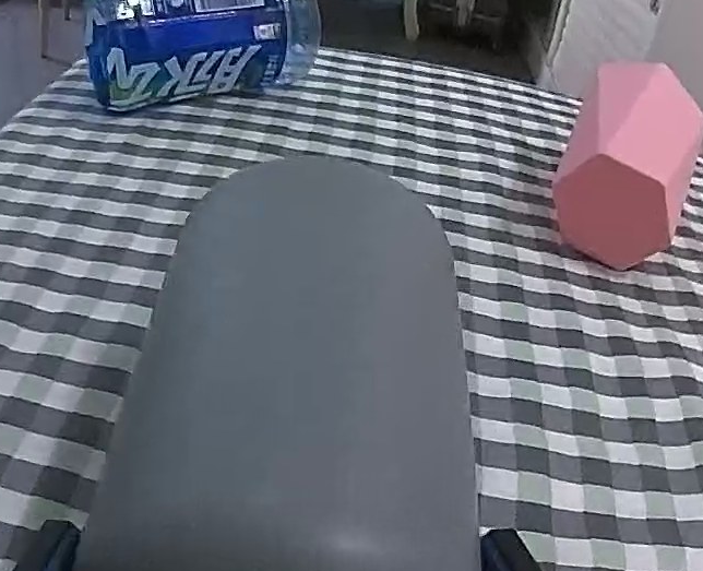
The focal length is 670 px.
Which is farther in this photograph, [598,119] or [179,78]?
[179,78]

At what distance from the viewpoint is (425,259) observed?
140mm

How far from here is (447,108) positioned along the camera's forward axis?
366mm

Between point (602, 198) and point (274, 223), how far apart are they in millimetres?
164

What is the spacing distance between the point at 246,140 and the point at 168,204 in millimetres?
65

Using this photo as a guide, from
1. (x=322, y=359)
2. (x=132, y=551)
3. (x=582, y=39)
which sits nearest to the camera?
(x=132, y=551)

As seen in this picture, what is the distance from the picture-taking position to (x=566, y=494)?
172mm

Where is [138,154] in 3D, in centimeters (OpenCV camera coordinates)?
(-9.2, -5.9, 28.2)

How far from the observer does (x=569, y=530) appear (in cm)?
16.3

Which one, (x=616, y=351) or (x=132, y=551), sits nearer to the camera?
(x=132, y=551)

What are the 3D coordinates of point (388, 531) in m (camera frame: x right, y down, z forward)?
(0.006, 0.034, 0.090)

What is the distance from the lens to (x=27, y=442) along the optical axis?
6.22 inches

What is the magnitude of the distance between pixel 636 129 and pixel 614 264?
57 millimetres

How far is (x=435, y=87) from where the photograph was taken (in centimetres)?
38.7

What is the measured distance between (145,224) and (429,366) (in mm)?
156

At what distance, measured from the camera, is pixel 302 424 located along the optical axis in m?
0.10

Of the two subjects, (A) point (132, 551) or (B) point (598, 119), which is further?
(B) point (598, 119)

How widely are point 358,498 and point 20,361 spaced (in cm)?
13.2

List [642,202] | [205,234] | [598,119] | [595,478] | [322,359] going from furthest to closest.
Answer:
[598,119]
[642,202]
[595,478]
[205,234]
[322,359]

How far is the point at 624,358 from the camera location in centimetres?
22.0

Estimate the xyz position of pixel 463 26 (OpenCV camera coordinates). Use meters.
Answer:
(0.393, -0.886, 2.171)

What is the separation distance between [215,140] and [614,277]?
0.600 ft

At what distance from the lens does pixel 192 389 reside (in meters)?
0.11
